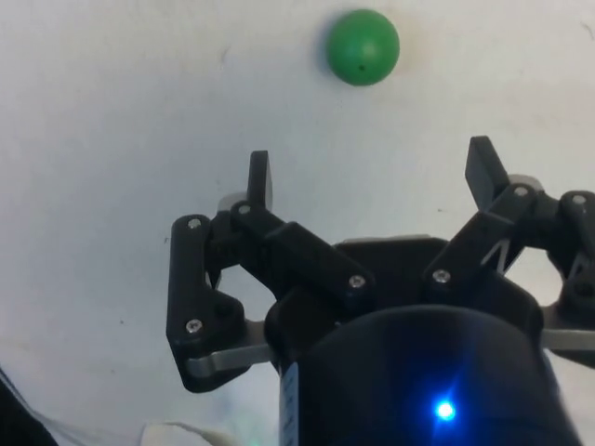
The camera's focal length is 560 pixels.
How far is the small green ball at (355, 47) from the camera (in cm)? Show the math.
Actual size: about 4.4 cm
Endpoints: (324, 47), (399, 47)
Size in pixels = 399 - 324 = 75 px
Distance from the camera = focal length * actual size / size in pixels = 560 * 4.4 / 75 = 32.9 cm
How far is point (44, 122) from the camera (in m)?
0.408
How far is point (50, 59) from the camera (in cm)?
37.6
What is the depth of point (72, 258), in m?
0.501
